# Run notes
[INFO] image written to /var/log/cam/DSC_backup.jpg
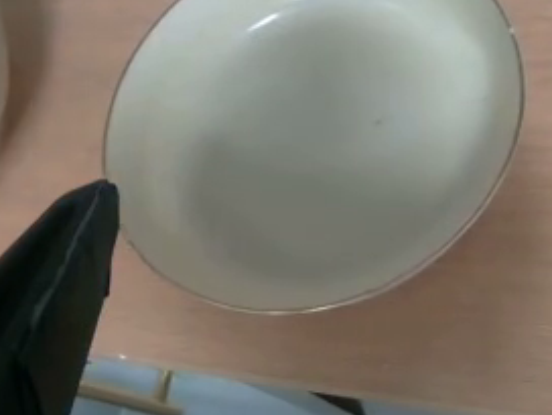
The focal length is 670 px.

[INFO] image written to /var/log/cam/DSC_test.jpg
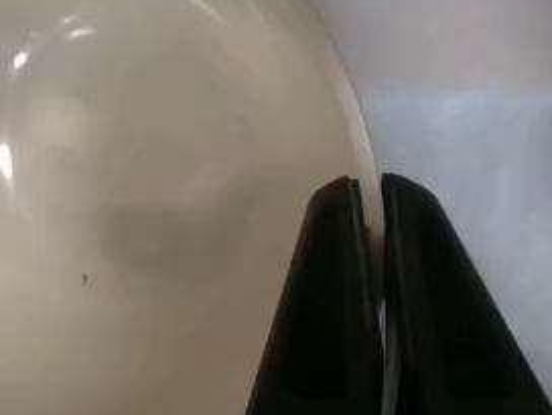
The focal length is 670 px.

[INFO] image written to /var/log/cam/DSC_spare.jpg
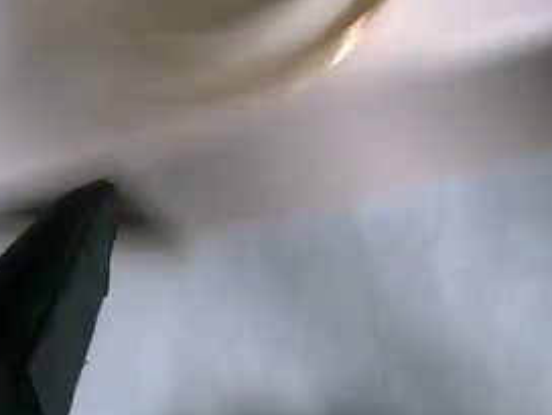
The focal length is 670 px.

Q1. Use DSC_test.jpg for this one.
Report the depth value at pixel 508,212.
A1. 67.7 cm.

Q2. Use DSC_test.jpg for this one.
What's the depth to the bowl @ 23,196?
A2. 19.2 cm.

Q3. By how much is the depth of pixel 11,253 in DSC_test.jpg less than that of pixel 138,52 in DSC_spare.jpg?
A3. 9.8 cm.

